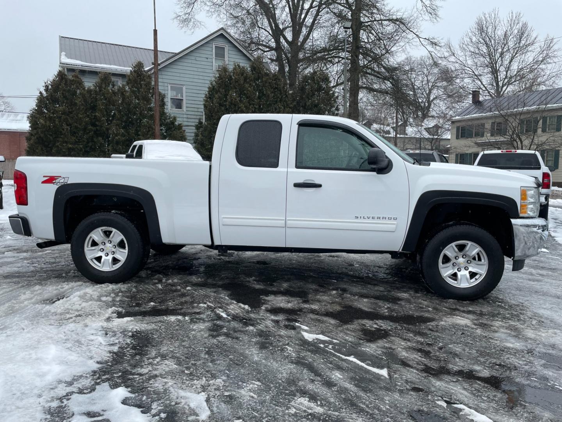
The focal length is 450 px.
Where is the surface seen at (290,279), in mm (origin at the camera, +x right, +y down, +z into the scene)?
(126, 865, 5699)

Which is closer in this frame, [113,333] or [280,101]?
[113,333]

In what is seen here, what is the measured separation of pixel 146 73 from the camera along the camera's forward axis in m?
20.7

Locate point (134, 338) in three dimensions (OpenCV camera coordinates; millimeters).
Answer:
(-1221, 1055, 3727)

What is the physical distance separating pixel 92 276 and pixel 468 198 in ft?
14.0

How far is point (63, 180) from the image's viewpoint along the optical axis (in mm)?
5082

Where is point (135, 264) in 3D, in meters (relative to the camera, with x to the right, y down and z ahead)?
(-1.68, 0.61, 5.17)

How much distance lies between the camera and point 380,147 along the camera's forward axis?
498cm

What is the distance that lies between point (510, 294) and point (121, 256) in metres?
4.55

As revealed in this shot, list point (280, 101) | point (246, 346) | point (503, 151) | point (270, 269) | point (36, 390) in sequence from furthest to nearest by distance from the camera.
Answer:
1. point (280, 101)
2. point (503, 151)
3. point (270, 269)
4. point (246, 346)
5. point (36, 390)

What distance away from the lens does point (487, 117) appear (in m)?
35.7

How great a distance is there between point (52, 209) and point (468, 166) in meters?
4.73

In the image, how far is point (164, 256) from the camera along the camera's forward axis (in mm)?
7074

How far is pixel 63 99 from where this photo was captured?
19406mm

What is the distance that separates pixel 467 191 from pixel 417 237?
715mm

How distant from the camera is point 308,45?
87.3ft

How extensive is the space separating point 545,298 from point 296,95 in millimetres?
17854

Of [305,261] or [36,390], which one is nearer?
[36,390]

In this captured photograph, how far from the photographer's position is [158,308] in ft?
14.7

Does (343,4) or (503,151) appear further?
(343,4)

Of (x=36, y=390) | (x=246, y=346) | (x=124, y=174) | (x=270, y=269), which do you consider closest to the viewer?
(x=36, y=390)

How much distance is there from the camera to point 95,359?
10.9ft

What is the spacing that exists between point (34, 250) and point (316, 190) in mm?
5321
